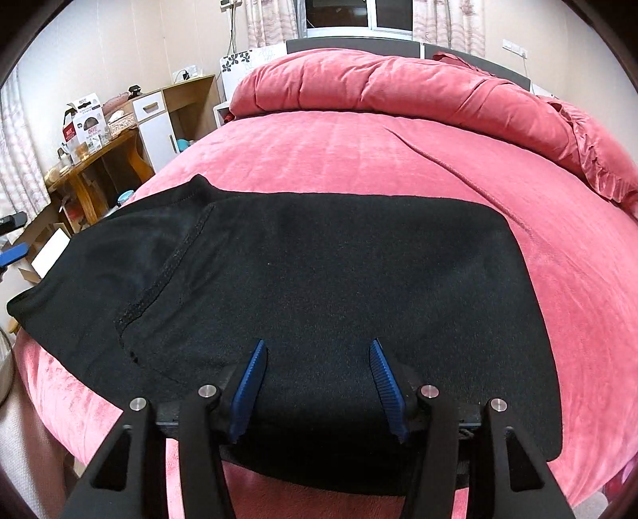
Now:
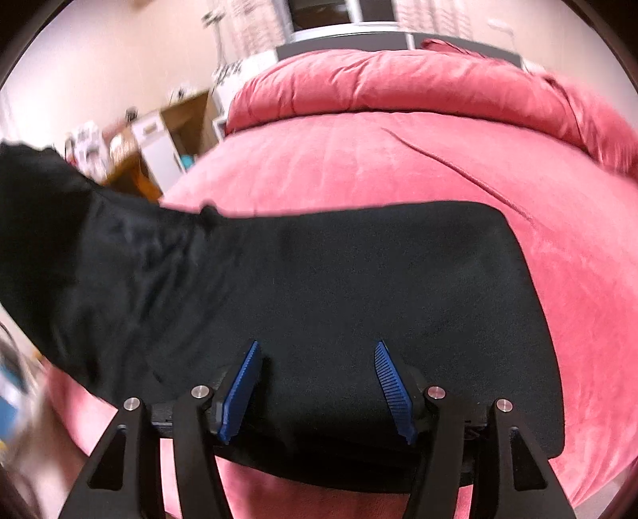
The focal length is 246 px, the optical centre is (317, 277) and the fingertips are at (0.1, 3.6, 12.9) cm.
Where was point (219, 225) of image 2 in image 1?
[213, 200]
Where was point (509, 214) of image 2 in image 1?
[510, 222]
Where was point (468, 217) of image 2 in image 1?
[472, 218]
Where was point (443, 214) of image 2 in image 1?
[448, 212]
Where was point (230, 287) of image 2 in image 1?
[223, 269]
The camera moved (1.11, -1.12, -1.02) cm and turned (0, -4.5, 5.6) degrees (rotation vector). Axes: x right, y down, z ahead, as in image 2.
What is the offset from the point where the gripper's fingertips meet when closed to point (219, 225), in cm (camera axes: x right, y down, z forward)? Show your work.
Match in image 1: (213, 200)
Lens distortion: too large to triangulate
Estimated depth ~ 22.4 cm
Right of the camera ~ -9.6 cm
Down from the camera ~ -5.2 cm
Offset = (right, down, depth) - fingertips = (-9.6, -5.2, 22.4) - (0.1, 3.6, 12.9) = (-9.7, -8.8, 9.5) cm
Would the fingertips close on that exact spot? no
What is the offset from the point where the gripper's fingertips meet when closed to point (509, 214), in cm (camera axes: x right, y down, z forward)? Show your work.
Match in image 1: (510, 222)
Lens distortion: significant, but it mostly cancels in the depth
Corrected for the turn = (510, 222) rotated by (0, 4.5, -5.6) degrees = (536, 197)
Parallax in x = 536 - 509 = 27 px
Pixels from centre = 536 - 317 = 219 px
Depth = (focal length * move right - pixels from centre * move ahead) / parallax = (246 * 1.11 - 219 * (-1.02)) / 27 = (273.06 - (-223.38)) / 27 = 496.44 / 27 = 18.4 cm
Right of the camera ~ 19.3 cm
Down from the camera ~ -6.4 cm
Offset = (right, down, depth) - fingertips = (19.3, -6.4, 18.4) - (0.1, 3.6, 12.9) = (19.2, -10.0, 5.5) cm
Would the fingertips close on that exact spot? no
